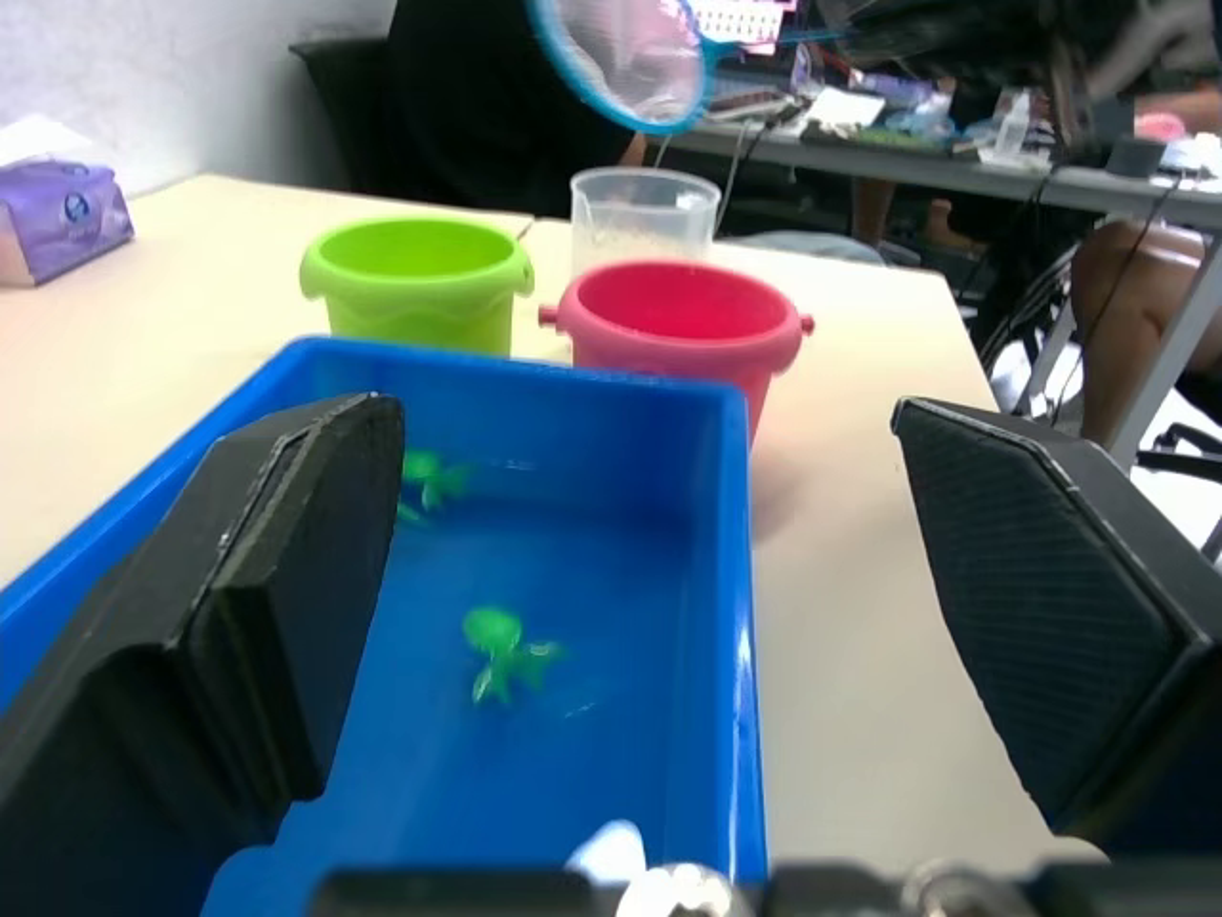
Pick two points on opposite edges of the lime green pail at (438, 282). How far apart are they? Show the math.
Actual span ~ 10.5 cm
Edge pixels: (302, 264), (522, 294)
Span in pixels = sqrt((522 - 302)**2 + (294 - 264)**2) = 222 px
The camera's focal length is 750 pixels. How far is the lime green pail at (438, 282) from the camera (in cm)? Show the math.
Distance from the camera = focal length * actual span / span in pixels = 750 * 10.5 / 222 = 35.5 cm
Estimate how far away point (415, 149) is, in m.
0.93
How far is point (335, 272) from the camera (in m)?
0.35
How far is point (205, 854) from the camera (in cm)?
6.0
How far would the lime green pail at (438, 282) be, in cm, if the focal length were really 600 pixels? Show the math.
Distance from the camera = focal length * actual span / span in pixels = 600 * 10.5 / 222 = 28.4 cm
